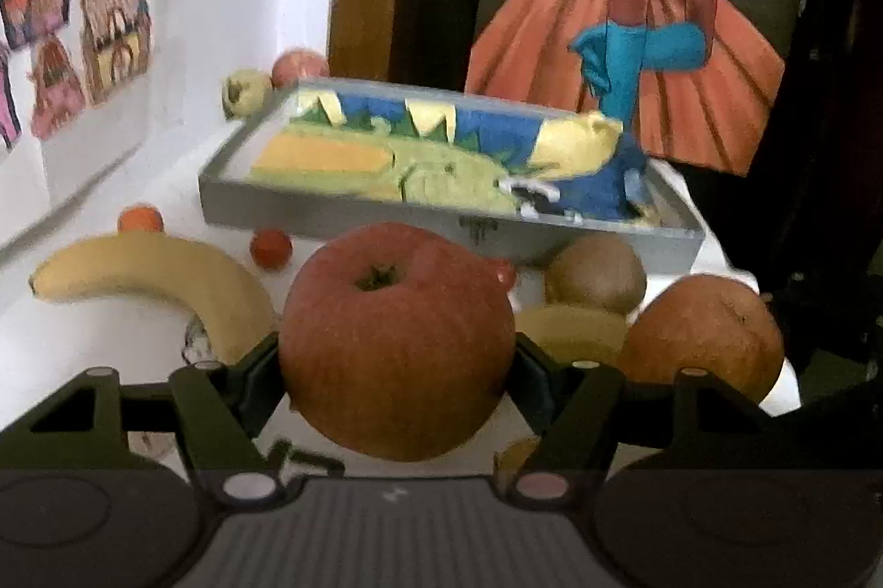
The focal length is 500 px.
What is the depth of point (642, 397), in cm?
8.7
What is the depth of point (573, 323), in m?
0.238
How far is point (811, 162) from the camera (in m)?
0.756
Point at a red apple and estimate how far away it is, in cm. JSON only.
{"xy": [396, 340], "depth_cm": 10.8}
